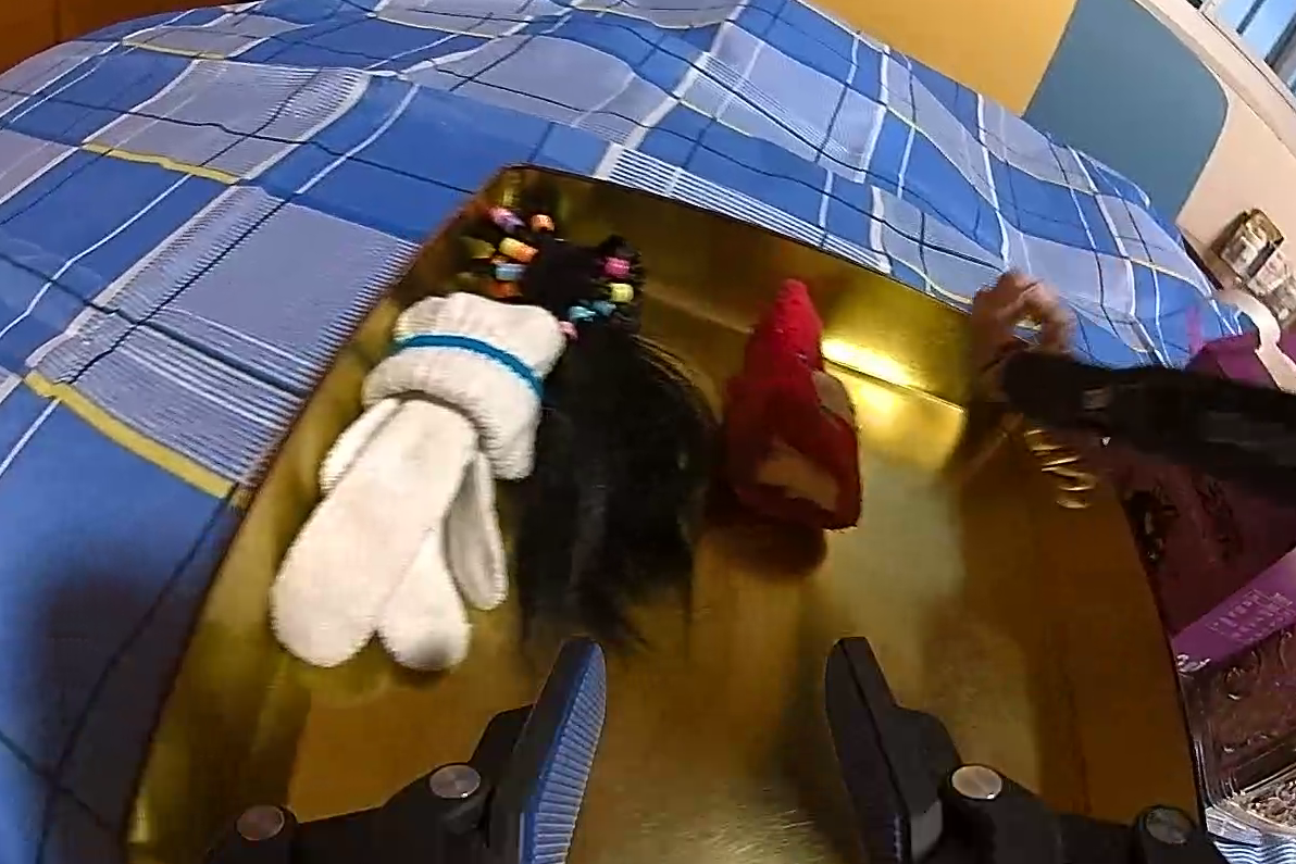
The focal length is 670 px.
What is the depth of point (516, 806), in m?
0.073
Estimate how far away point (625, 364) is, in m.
0.218
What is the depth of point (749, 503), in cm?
22.1
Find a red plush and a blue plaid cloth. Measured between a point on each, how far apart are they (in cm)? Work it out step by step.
Red plush: at (792, 460), depth ≈ 20.9 cm
Blue plaid cloth: at (170, 274), depth ≈ 21.1 cm
Offset across the image ≈ 27.5 cm
Depth offset = 21.1 - 20.9 = 0.2 cm
Distance = √(offset across the image² + depth offset²) = √(27.5² + 0.2²) = 27.5 cm
